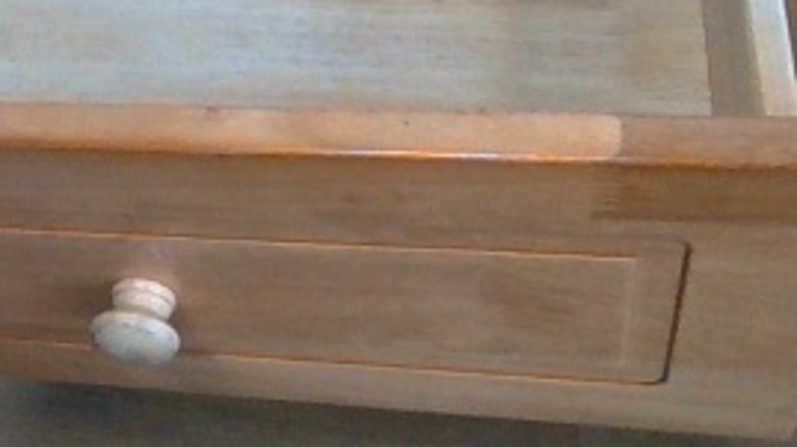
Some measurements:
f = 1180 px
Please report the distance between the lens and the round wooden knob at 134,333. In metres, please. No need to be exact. about 0.33 metres
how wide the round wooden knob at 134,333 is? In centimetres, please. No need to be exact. about 2 centimetres
